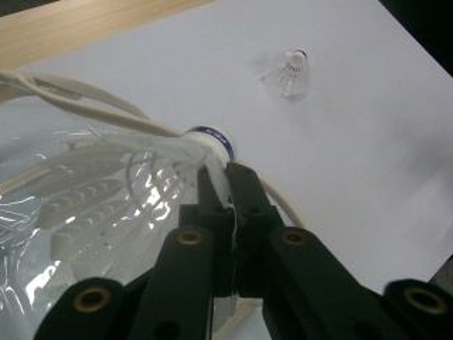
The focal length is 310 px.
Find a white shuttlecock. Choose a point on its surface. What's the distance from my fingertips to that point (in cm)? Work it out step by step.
Where the fingertips would meet: pixel (220, 190), depth ≈ 11.4 cm
White shuttlecock: pixel (286, 78), depth ≈ 45.6 cm
Forward = object depth - fingertip depth = 45.6 - 11.4 = 34.2 cm
Right of the fingertips ≈ 12.8 cm
Down from the fingertips ≈ -14.4 cm
Distance = √(forward² + right² + down²) = √(34.2² + 12.8² + (-14.4)²) = 39.3 cm
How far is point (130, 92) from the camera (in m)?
0.392
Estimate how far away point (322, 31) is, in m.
0.508
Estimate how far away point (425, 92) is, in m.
0.509
